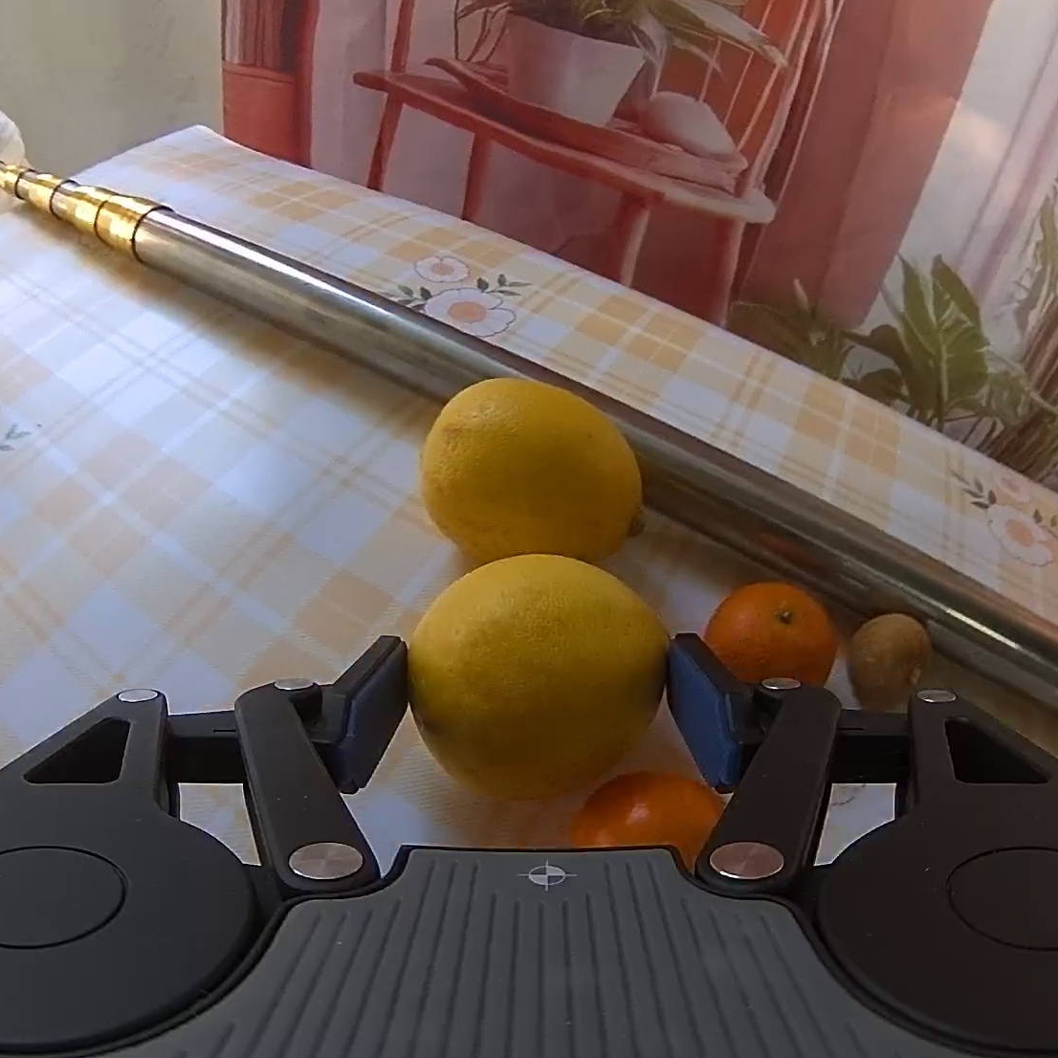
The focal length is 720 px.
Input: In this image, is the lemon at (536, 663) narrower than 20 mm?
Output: No
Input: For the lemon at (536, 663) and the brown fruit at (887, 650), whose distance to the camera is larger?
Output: brown fruit
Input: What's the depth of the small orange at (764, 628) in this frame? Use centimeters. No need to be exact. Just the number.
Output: 18
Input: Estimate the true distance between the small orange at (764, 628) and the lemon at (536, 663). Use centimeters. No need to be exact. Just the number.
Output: 8
